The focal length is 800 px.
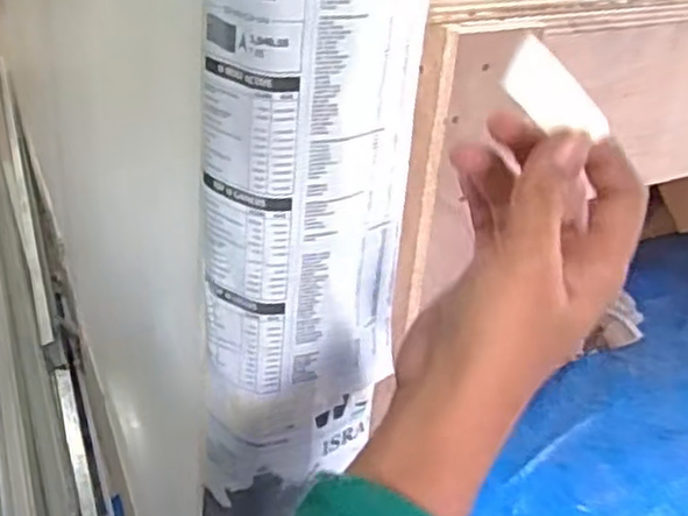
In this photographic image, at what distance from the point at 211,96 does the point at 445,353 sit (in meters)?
0.167

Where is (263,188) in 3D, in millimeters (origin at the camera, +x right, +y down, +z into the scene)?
(-40, -35, 390)

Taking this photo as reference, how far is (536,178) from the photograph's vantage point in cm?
34.0

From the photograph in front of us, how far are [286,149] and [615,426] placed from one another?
1.118m

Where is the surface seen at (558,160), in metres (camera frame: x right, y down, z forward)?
(0.089, -0.042, 0.340)

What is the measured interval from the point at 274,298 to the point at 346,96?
0.114 m

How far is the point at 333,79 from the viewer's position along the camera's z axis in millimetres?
371

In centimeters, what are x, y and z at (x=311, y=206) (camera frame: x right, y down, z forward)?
(-1.7, -2.7, 40.0)

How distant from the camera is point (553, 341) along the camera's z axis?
340 mm

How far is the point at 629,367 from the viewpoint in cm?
148.4

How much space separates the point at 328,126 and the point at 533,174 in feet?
0.329

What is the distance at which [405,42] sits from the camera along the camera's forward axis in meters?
0.389

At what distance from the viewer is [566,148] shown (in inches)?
13.41

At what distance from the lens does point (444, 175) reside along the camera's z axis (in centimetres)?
76.4

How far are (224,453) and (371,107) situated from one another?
23.3cm

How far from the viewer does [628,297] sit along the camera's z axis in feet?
5.274

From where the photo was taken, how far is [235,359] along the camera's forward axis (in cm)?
45.0
